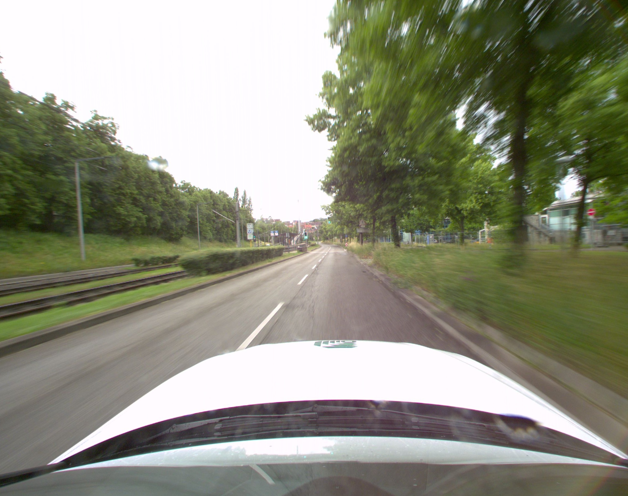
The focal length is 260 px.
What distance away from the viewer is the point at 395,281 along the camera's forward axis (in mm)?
8573

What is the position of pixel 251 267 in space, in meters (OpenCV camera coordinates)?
(-3.72, 1.16, 16.19)

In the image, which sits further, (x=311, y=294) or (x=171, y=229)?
(x=171, y=229)

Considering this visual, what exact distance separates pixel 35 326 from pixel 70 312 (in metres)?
1.26

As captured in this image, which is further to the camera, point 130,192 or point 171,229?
point 171,229

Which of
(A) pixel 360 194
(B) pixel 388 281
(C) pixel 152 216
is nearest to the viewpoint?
(B) pixel 388 281

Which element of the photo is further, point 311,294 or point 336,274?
point 336,274

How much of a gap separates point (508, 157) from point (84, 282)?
1831cm

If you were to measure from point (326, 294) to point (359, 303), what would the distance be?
1.52 meters

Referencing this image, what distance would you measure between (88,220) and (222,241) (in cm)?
4474

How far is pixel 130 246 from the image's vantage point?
38.3 metres

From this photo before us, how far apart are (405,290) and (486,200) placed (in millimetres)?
25143

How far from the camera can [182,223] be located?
5484 cm

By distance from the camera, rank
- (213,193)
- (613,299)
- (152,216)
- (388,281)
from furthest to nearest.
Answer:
(213,193) → (152,216) → (388,281) → (613,299)

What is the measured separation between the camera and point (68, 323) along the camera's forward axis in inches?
203

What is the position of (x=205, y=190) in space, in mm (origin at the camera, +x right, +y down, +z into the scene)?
(-31307, -16609, 78101)

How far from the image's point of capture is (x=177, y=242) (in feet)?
178

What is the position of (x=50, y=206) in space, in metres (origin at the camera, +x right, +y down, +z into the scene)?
(-28.54, -4.53, 30.38)

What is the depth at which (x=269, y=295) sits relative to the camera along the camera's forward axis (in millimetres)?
7931

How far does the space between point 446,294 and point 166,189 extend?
5582cm

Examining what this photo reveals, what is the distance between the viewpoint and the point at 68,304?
319 inches

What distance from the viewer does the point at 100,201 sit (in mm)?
36477

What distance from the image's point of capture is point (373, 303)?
648cm
